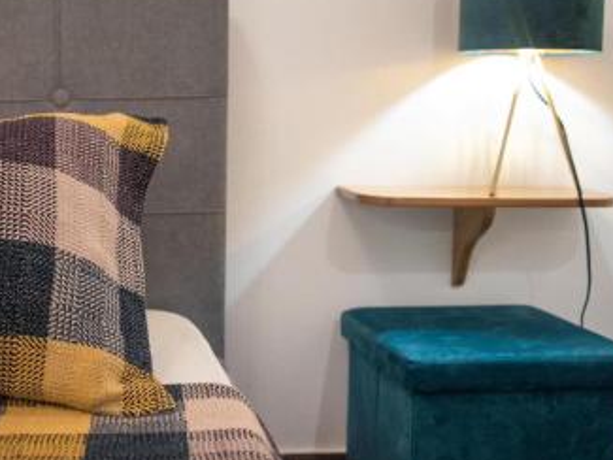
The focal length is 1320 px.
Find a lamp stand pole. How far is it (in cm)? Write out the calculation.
Pixel: (555, 119)
Opposite edges: (495, 195), (538, 55)
Apparent size = √((538 - 495)² + (195 - 55)²) = 146 px
Physical size ≈ 25.4 cm
Depth = focal length · physical size / apparent size = 1320 · 25.4 / 146 = 229.6 cm
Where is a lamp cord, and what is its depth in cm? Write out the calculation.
Pixel: (579, 197)
Opposite edges: (542, 76), (581, 327)
Apparent size = √((581 - 542)² + (327 - 76)²) = 254 px
Physical size ≈ 44.3 cm
Depth = focal length · physical size / apparent size = 1320 · 44.3 / 254 = 230.2 cm
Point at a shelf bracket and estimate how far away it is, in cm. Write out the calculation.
Pixel: (468, 238)
Opposite edges: (453, 285), (478, 208)
Apparent size = √((478 - 453)² + (285 - 208)²) = 81 px
Physical size ≈ 14.1 cm
Depth = focal length · physical size / apparent size = 1320 · 14.1 / 81 = 229.8 cm
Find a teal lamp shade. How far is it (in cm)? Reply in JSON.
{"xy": [532, 0], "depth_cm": 210.0}
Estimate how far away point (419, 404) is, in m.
2.007
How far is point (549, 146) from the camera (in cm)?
235.1
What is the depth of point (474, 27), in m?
2.147
